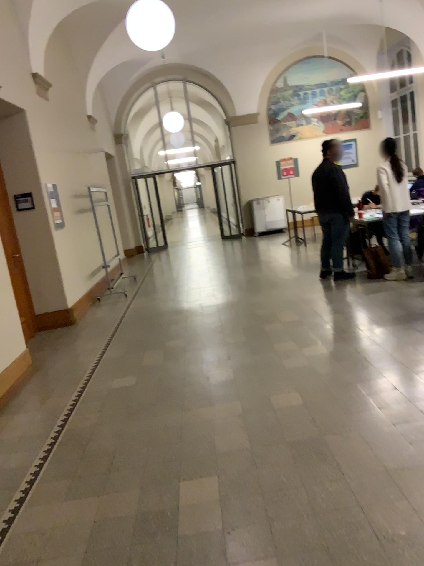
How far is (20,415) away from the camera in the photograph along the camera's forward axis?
3.47m

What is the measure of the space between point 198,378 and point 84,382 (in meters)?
1.00

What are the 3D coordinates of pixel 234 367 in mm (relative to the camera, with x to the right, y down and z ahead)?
(187, 732, 3822)

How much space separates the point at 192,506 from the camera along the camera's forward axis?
2.19 metres

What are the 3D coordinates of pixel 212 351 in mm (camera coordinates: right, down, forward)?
(9, 675, 4258)

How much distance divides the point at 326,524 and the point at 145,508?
840 millimetres

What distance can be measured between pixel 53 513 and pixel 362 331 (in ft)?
9.57

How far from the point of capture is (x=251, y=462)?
2.48 m

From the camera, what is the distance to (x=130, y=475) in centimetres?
253

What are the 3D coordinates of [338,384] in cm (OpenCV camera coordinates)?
(87, 74, 322)

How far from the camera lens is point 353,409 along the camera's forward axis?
2.86m

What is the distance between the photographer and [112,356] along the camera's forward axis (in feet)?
14.8

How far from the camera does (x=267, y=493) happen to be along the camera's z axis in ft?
7.25

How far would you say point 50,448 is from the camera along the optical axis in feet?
9.61

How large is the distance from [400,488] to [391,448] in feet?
1.04

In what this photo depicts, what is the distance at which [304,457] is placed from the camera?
8.01 ft

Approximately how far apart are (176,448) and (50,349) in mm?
2674
